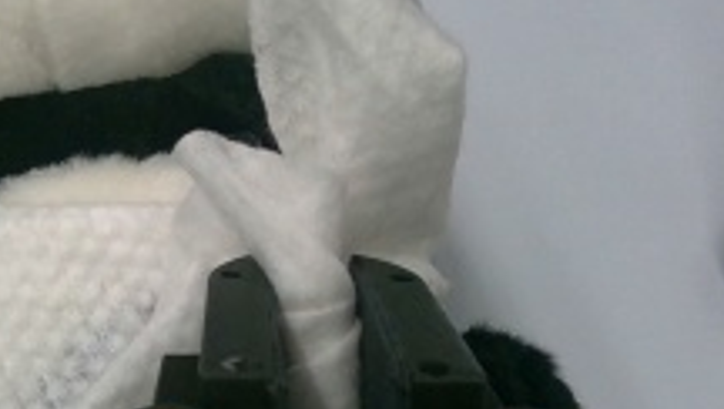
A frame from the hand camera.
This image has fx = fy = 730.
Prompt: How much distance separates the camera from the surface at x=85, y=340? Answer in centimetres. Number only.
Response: 10

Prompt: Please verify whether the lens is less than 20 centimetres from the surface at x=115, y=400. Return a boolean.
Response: true

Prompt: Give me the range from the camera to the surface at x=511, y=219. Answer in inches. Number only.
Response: 11

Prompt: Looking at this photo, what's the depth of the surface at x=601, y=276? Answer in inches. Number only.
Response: 11

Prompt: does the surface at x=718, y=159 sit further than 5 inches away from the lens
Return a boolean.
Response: true

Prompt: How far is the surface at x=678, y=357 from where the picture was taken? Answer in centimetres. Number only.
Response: 26

